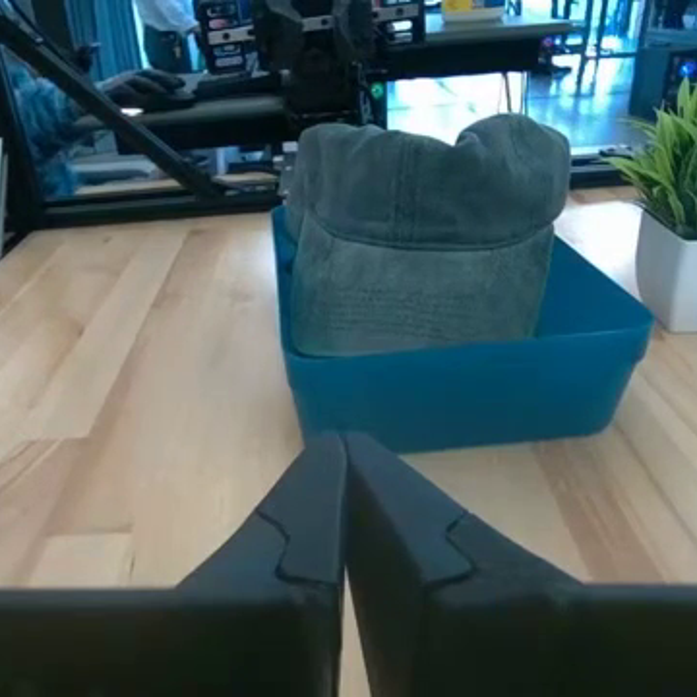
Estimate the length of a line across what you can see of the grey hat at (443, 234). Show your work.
True size ≈ 15.0 cm
Edge pixels: (300, 242), (551, 228)
Size in pixels = √((551 - 300)² + (242 - 228)²) = 251 px
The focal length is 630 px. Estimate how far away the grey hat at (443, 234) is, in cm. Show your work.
Distance = focal length × true size / size in pixels = 630 × 15.0 / 251 = 37.6 cm
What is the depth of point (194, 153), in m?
1.029
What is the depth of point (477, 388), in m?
0.307
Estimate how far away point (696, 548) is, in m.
0.262
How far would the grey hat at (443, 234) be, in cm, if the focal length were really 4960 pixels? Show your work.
Distance = focal length × true size / size in pixels = 4960 × 15.0 / 251 = 296.4 cm
